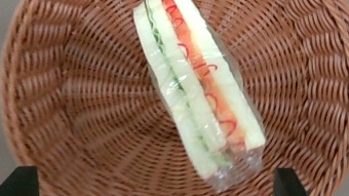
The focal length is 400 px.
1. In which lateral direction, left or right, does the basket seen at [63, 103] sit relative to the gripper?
Left
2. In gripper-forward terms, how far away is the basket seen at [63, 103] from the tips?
~7.6 in
